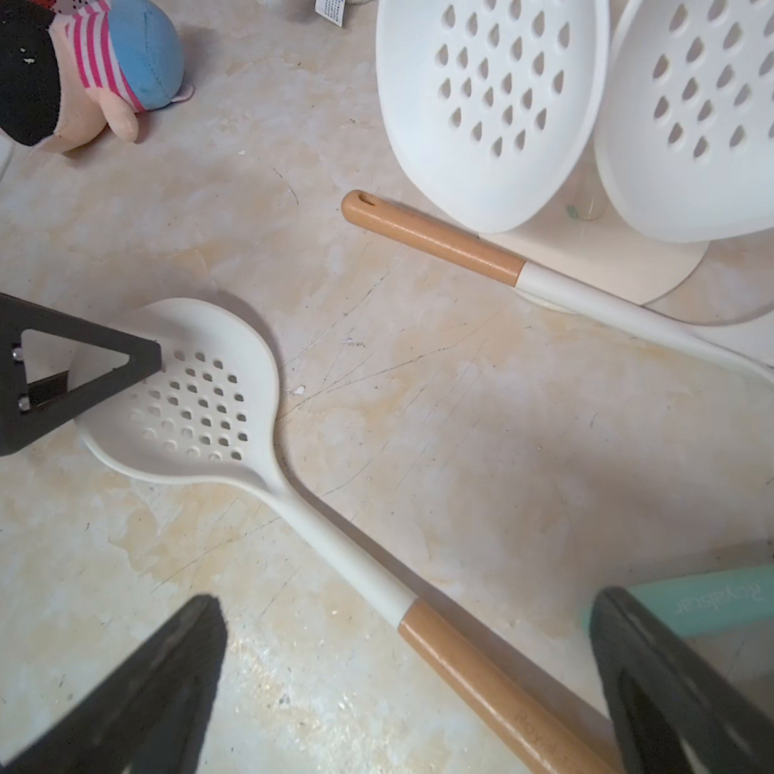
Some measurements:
Distance from the jaw tips to the wooden handle along the approach axis?
Close to 5.4 cm.
how do i move the hand so it points straight at the wooden handle, left/right and up/down
Move the gripper 3.5 cm to the right and 11.0 cm down.
